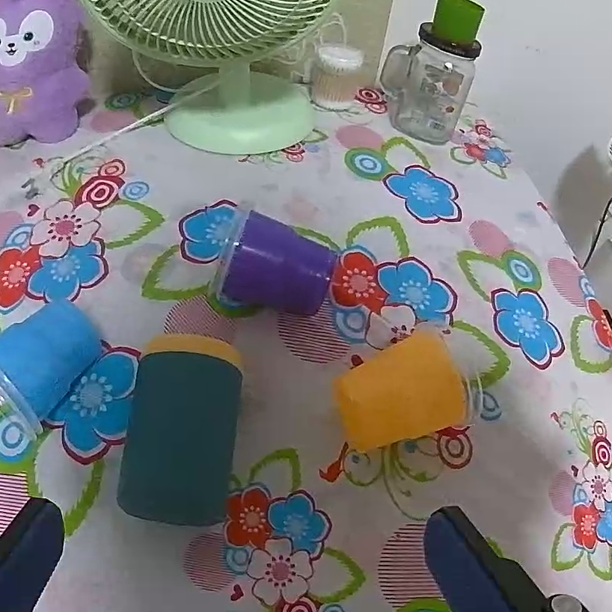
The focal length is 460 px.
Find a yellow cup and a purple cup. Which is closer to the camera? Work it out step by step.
Yellow cup: pixel (405, 393), depth ~ 26.8 cm
Purple cup: pixel (271, 265), depth ~ 31.1 cm
Compare the depths: 26.8 < 31.1
Answer: yellow cup
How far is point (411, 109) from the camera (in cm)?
44.8
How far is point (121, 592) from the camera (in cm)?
26.3
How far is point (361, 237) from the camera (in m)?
0.400
